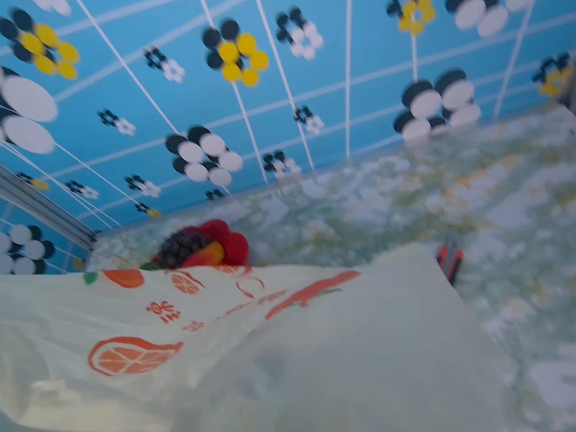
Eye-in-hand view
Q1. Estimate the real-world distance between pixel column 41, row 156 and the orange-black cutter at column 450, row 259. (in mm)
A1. 844 mm

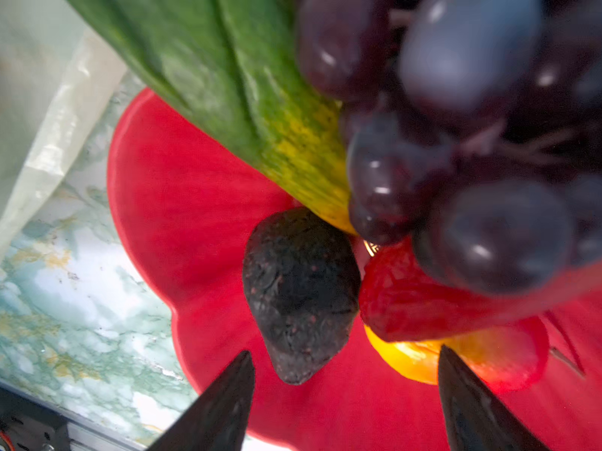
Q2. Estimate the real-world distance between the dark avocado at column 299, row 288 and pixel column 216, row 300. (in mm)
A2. 62 mm

